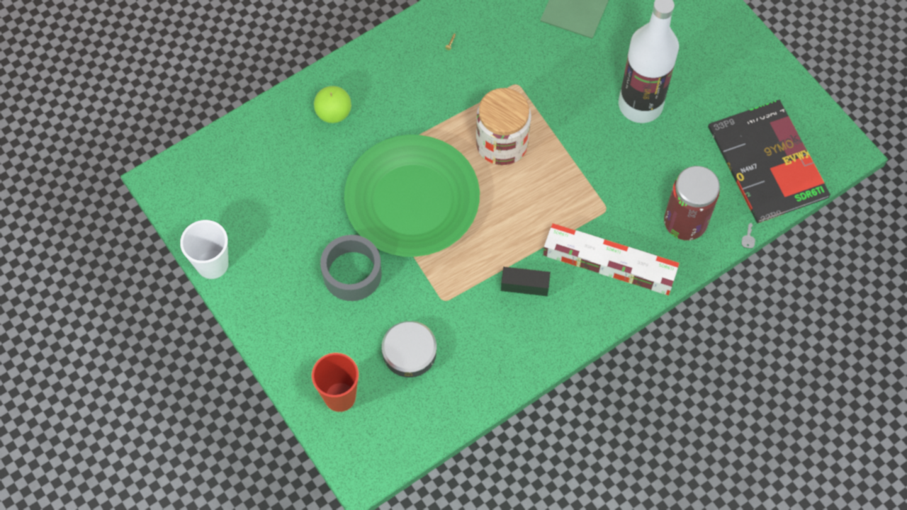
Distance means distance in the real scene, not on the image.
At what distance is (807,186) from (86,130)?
1.782 m

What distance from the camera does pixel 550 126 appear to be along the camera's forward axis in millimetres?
2502

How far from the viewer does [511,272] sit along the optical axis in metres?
2.356

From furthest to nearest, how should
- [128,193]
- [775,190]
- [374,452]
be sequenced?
[128,193]
[775,190]
[374,452]

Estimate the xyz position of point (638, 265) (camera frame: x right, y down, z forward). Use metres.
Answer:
(0.293, 0.017, 2.359)

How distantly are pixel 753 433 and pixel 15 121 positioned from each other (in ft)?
6.015

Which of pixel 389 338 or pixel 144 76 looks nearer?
pixel 389 338

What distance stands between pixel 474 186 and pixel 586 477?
0.954 metres

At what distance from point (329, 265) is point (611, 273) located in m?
0.452

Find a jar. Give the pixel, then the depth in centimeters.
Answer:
(691, 202), 229.4 centimeters

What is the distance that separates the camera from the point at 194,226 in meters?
2.334

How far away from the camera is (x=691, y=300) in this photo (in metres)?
3.309

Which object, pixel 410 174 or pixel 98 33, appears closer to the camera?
pixel 410 174

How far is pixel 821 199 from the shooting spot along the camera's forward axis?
2447 mm

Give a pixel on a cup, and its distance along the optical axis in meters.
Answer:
[206, 248], 2.397 meters

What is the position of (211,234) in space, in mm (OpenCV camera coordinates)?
(-384, -33, 2362)

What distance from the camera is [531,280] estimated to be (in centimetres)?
235.1

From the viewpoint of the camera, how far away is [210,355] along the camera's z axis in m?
3.257

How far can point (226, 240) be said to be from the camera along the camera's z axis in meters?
2.320
